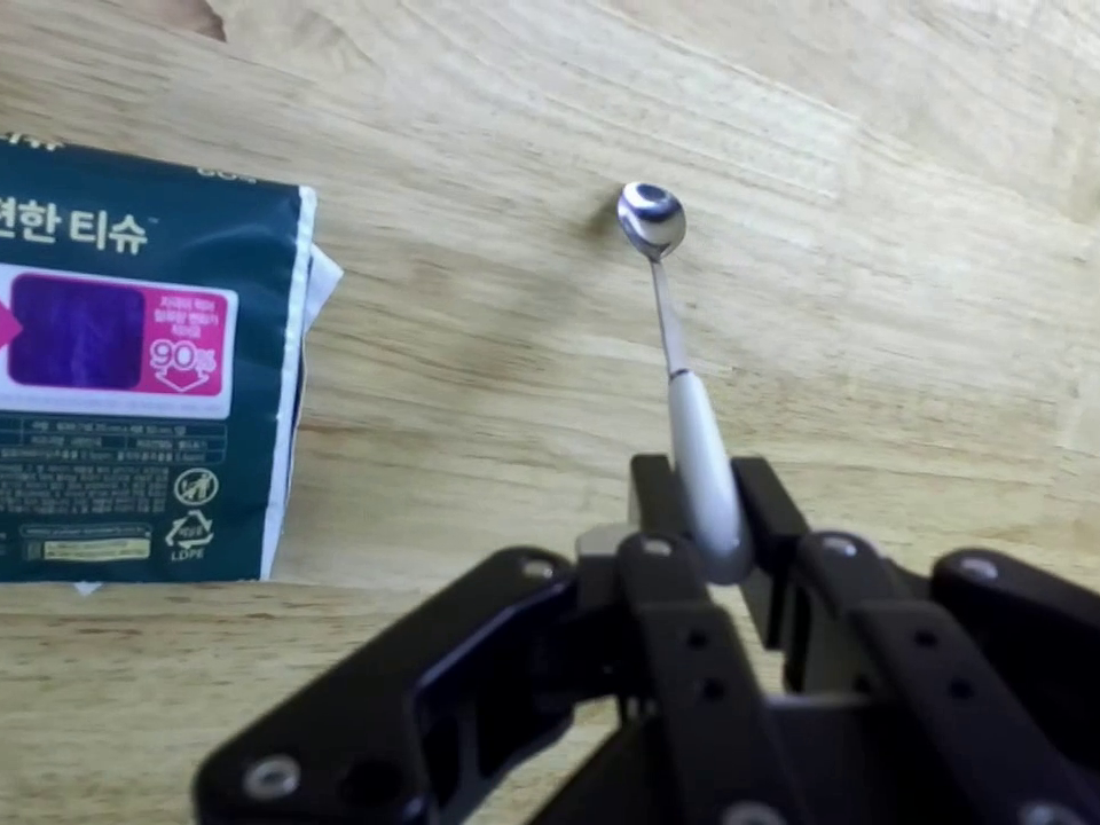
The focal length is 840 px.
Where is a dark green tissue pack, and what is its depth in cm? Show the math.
Position in the image: (72, 290)
Endpoints: (77, 147), (77, 580)
Size in the image = 580 - 147 = 433 px
Physical size ≈ 11.0 cm
Distance = focal length · physical size / size in the image = 840 · 11.0 / 433 = 21.3 cm
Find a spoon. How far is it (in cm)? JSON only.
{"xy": [647, 210], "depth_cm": 28.1}
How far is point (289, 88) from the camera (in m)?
0.23
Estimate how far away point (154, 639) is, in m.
0.26
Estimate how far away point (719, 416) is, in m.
0.33
